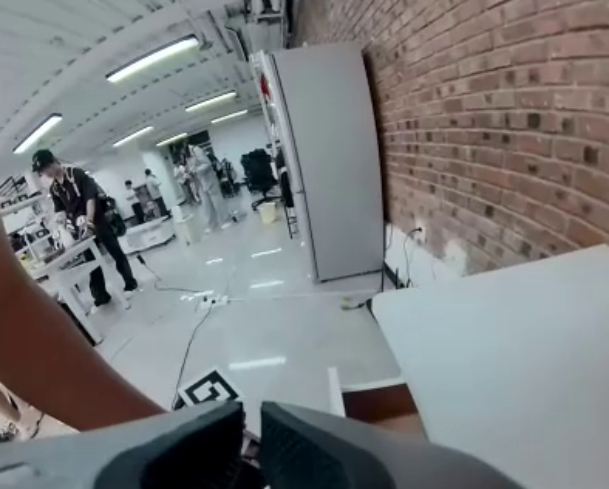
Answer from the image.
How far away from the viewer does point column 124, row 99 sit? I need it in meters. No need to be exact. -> 3.2
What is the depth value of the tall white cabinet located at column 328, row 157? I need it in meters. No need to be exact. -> 1.4
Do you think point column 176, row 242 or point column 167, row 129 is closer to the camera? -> point column 176, row 242
